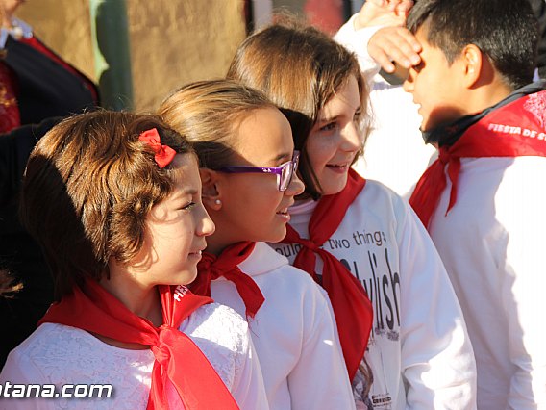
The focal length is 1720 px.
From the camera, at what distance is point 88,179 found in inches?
148

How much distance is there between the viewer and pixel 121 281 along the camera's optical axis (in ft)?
13.0

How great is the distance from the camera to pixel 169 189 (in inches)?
151

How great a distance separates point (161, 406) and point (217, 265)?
30.1 inches

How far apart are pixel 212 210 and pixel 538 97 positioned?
1.57 meters

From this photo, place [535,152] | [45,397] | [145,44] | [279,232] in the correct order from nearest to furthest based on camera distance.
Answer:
[45,397] < [279,232] < [535,152] < [145,44]

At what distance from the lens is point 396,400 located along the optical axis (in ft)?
16.0

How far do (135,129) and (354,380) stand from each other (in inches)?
48.0

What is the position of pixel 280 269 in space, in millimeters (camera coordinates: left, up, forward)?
(-19, -173, 4574)

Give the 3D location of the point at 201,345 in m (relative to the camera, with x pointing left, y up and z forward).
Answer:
(0.17, -0.32, 3.96)

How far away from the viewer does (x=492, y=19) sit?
5.86 meters

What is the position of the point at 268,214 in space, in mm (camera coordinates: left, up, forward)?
(11, -24, 4441)

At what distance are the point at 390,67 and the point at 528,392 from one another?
3.83ft

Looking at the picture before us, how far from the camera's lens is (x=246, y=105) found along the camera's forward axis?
444 cm

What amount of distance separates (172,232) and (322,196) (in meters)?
1.19

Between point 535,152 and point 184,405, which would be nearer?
point 184,405

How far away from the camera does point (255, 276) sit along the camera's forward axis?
453 cm

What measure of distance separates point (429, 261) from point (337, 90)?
23.6 inches

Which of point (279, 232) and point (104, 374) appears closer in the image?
point (104, 374)

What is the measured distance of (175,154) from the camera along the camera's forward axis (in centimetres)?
392

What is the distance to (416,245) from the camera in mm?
5058

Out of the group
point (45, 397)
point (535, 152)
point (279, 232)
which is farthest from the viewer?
point (535, 152)

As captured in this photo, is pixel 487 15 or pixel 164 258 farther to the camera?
pixel 487 15
